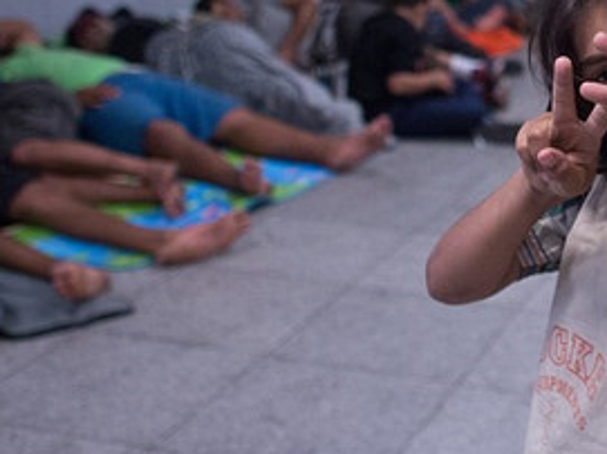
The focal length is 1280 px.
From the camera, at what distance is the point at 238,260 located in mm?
4508

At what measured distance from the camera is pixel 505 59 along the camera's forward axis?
783 centimetres

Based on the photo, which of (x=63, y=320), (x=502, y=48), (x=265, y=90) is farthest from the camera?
(x=502, y=48)

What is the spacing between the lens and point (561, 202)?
47.9 inches

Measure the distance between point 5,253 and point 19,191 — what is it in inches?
18.1

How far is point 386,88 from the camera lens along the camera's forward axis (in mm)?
6351

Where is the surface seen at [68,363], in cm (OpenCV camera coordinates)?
(-65, 38, 366)

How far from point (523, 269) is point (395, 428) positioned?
1.95 meters

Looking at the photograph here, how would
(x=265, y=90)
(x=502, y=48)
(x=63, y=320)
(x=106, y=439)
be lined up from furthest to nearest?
(x=502, y=48) → (x=265, y=90) → (x=63, y=320) → (x=106, y=439)

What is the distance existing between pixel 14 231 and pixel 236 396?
1606 mm

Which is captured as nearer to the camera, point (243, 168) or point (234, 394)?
point (234, 394)

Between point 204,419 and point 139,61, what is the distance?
330 cm

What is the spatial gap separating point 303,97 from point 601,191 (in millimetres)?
4785

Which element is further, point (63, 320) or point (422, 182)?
point (422, 182)

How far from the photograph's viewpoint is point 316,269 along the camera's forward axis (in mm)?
4396

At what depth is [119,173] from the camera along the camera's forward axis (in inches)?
197

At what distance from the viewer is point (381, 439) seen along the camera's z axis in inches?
124

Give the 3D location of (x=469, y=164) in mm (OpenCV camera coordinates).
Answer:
(755, -285, 5806)

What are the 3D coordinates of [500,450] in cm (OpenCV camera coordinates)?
(47, 54, 307)

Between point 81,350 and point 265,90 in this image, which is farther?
point 265,90

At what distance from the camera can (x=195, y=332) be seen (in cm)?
387

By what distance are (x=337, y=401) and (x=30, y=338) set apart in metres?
1.00

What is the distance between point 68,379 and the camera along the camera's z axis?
355 centimetres
